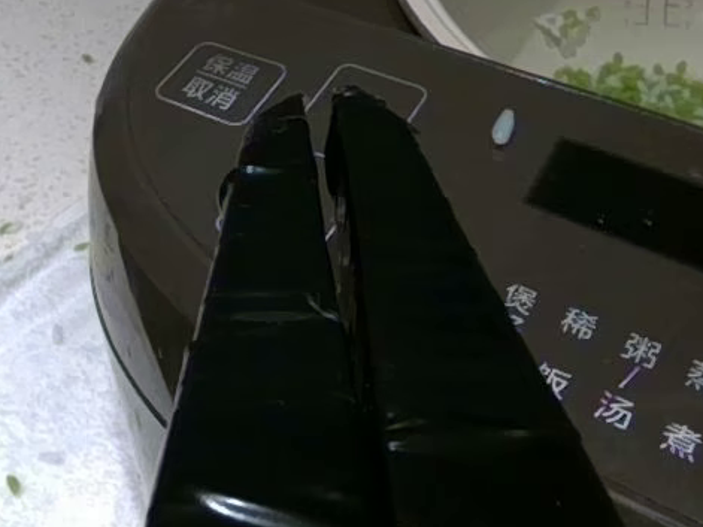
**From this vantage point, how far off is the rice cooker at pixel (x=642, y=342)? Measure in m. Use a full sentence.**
Along the camera's viewing axis, the rice cooker at pixel (x=642, y=342) is 0.141 m out.

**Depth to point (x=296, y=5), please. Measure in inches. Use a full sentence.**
From the lens, point (x=296, y=5) is about 7.6 in away.

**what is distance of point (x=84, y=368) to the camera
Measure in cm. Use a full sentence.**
The distance from the camera to point (x=84, y=368) is 35.7 cm.

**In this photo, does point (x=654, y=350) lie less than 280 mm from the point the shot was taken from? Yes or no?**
yes

